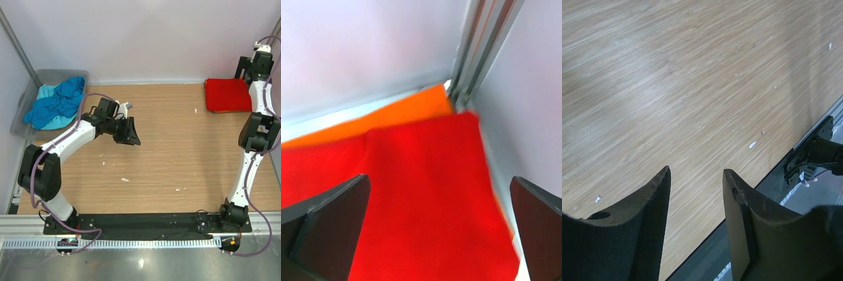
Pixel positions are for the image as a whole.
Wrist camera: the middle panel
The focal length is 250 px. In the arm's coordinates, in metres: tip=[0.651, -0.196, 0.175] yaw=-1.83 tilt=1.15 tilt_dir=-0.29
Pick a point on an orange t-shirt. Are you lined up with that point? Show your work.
Orange t-shirt: at (397, 114)
Where the gripper would land if it went straight down: (430, 199)
Error right in the picture ≈ -0.038 m
Error up in the picture ≈ 0.090 m
Picture right, in the arm's axes = (cos(yaw), sin(yaw)) = (cos(-1.83), sin(-1.83)) = (-0.256, -0.967)
Picture up, in the arm's axes = (-sin(yaw), cos(yaw)) = (0.967, -0.256)
Move = error right * picture right + error up * picture up = -0.038 * (-0.256, -0.967) + 0.090 * (0.967, -0.256) = (0.097, 0.014) m
Goal = tip + move = (0.651, -0.196) + (0.097, 0.014) = (0.748, -0.182) m
Distance to move = sqrt(0.097^2 + 0.014^2) = 0.098 m
Lined up (within 0.02 m)? 0.098 >= 0.02, so no
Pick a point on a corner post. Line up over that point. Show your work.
Corner post: at (483, 38)
Where the gripper would land if it went straight down: (430, 199)
Error right in the picture ≈ 0.041 m
Error up in the picture ≈ 0.136 m
Picture right, in the arm's axes = (cos(yaw), sin(yaw)) = (cos(-1.83), sin(-1.83)) = (-0.256, -0.967)
Picture up, in the arm's axes = (-sin(yaw), cos(yaw)) = (0.967, -0.256)
Move = error right * picture right + error up * picture up = 0.041 * (-0.256, -0.967) + 0.136 * (0.967, -0.256) = (0.121, -0.074) m
Goal = tip + move = (0.651, -0.196) + (0.121, -0.074) = (0.772, -0.270) m
Distance to move = sqrt(0.121^2 + (-0.074)^2) = 0.142 m
Lined up already (within 0.02 m)? 0.142 >= 0.02, so no
